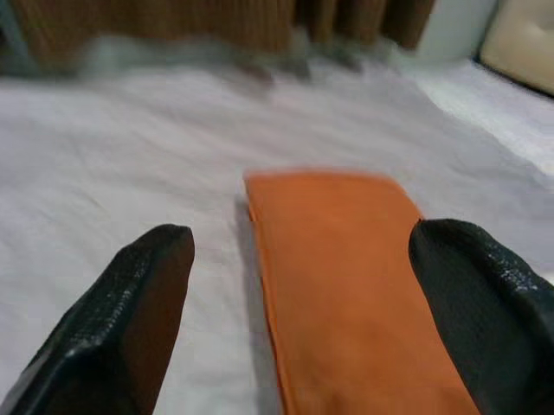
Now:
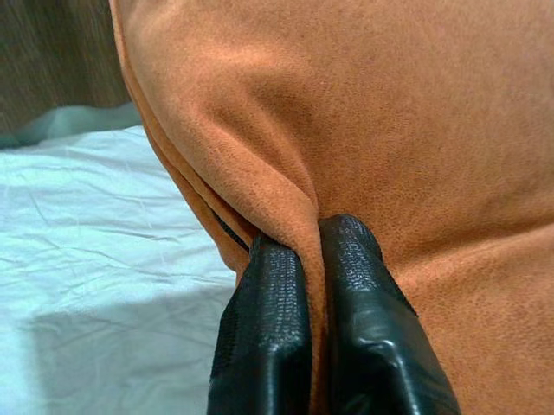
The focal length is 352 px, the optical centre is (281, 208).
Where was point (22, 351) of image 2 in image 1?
hidden
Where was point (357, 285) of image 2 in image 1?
moved
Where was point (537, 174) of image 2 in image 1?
out of view
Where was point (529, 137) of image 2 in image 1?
out of view
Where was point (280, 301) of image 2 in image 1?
moved
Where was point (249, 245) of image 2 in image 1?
on the gripper
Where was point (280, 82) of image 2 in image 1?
out of view
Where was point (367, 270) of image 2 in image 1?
on the gripper
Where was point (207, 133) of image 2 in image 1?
out of view
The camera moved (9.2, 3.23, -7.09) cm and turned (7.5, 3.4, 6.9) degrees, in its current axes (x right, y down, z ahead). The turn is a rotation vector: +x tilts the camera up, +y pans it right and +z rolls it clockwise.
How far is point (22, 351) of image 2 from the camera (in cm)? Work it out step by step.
In image 1: hidden, so can't triangulate
Estimated depth ~ 38.7 cm
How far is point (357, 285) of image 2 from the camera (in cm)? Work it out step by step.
In image 1: it moved, so can't triangulate
Estimated depth ~ 6.3 cm
